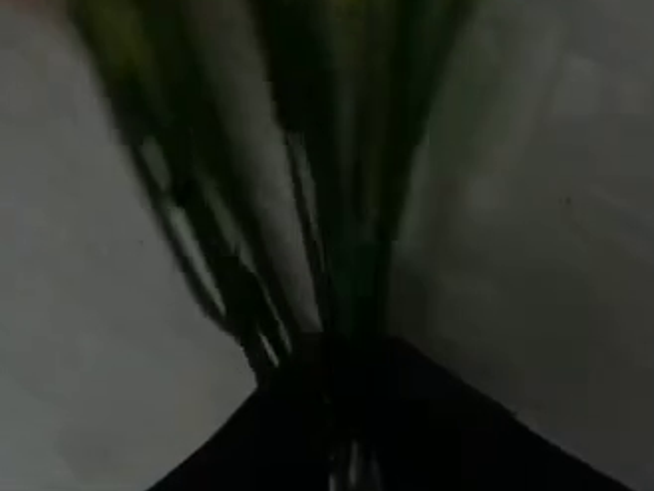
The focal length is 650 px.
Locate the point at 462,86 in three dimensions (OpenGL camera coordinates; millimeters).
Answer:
(20, 23, -95)

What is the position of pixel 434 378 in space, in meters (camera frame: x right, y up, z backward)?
(0.014, -0.018, -0.087)

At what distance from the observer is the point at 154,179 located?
0.117 metres

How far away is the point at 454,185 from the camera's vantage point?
97mm

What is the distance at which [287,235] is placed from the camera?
107 millimetres

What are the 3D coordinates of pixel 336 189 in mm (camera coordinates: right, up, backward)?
(1, 9, -103)

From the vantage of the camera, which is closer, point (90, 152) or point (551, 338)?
point (551, 338)

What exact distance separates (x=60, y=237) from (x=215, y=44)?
55 mm

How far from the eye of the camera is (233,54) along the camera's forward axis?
108mm

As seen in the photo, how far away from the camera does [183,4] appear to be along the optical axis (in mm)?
111

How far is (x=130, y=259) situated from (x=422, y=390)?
0.067m

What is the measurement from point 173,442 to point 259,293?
40 mm

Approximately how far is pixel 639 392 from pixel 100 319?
99 millimetres

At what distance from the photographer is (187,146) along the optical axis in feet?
0.371

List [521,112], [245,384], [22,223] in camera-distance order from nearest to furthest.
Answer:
[521,112]
[245,384]
[22,223]

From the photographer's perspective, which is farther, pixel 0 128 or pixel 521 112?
pixel 0 128

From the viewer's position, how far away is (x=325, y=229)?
0.104 m

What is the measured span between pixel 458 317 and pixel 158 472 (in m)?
0.071

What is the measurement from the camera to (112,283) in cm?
12.9

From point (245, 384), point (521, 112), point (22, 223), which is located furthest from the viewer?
point (22, 223)

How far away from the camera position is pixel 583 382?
0.096 m

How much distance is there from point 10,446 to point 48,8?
0.097 meters
